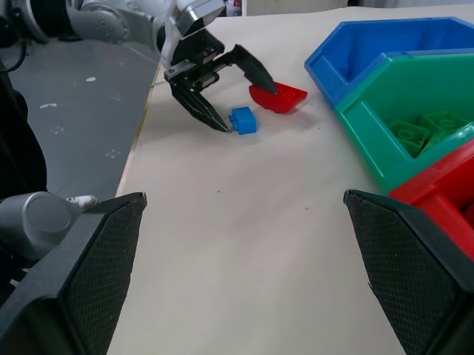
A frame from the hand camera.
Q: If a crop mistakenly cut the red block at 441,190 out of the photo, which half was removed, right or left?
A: right
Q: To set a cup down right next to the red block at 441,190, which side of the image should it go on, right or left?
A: right
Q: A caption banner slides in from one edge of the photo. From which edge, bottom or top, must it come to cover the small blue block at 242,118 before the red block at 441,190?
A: top
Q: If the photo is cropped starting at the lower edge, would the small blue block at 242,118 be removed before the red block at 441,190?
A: no
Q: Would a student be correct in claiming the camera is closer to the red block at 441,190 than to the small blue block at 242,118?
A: yes
